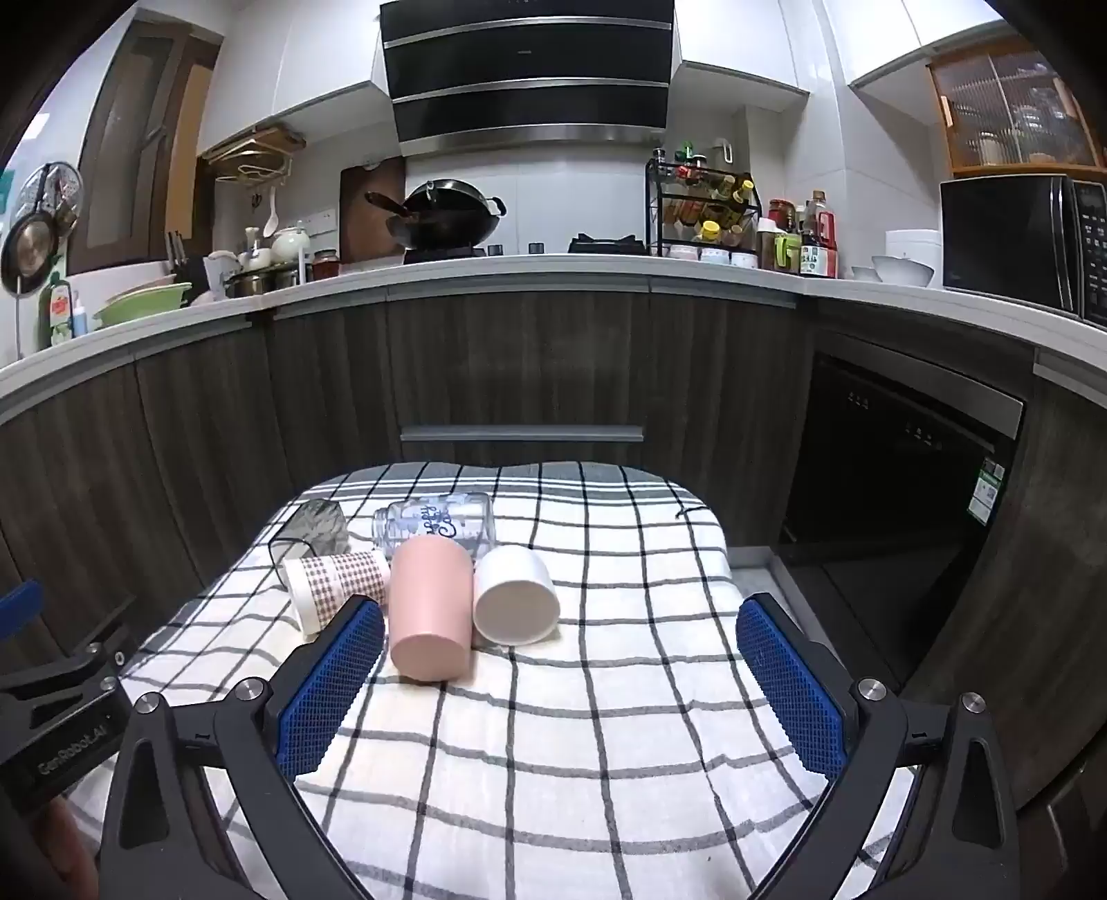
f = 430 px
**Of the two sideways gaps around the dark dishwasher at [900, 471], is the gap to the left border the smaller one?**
no

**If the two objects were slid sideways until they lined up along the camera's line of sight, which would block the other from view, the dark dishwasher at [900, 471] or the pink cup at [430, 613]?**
the pink cup

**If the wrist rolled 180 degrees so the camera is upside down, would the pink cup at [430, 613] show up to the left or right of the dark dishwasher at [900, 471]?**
right

